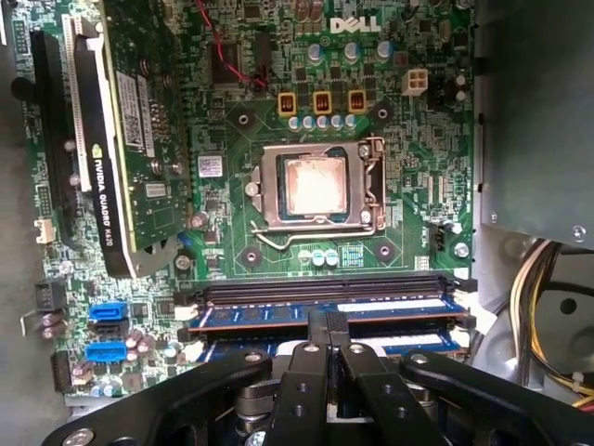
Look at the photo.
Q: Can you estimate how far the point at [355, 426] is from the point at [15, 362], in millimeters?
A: ~192 millimetres.
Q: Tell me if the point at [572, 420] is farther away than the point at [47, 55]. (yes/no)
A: No.
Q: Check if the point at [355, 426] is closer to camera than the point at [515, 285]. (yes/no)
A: Yes.
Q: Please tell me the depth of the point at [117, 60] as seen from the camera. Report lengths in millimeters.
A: ~129 millimetres.
